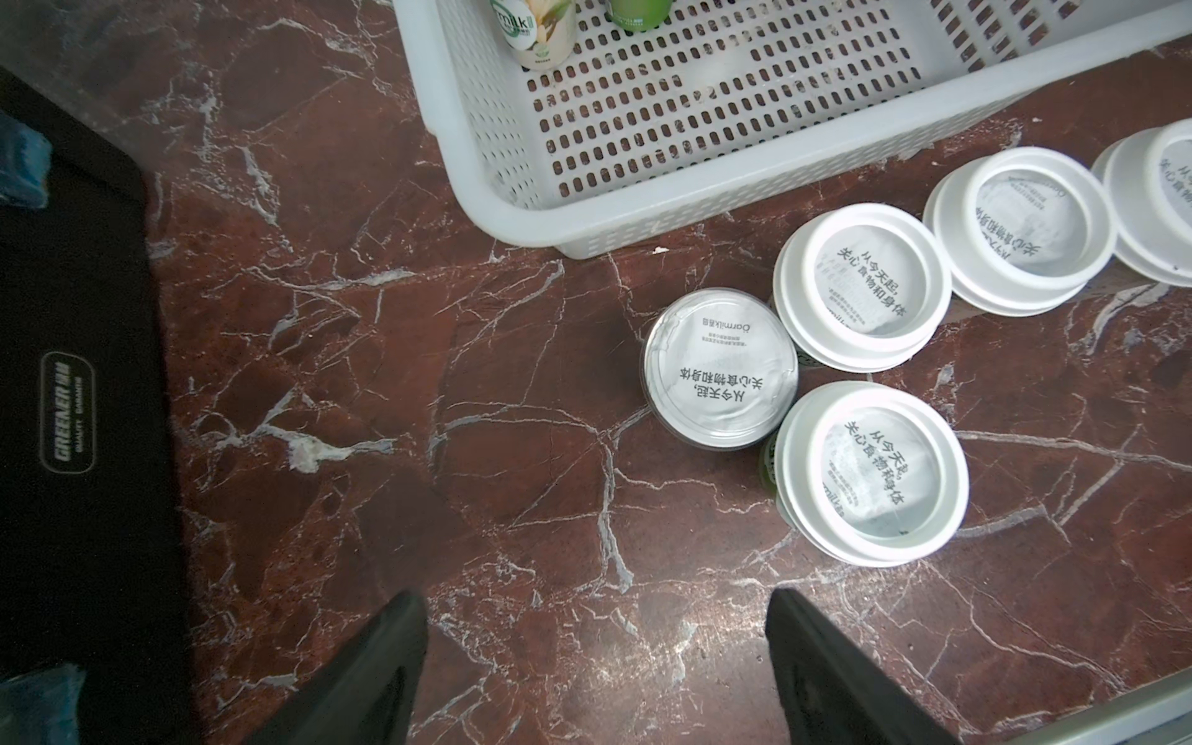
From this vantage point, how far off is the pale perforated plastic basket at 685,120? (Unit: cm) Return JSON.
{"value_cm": 28.0}
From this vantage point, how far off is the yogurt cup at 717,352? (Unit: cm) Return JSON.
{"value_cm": 20.1}
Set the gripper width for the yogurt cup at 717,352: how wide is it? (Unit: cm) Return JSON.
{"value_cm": 7.2}
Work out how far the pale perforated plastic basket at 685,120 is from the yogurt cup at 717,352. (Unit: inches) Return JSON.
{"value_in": 6.7}
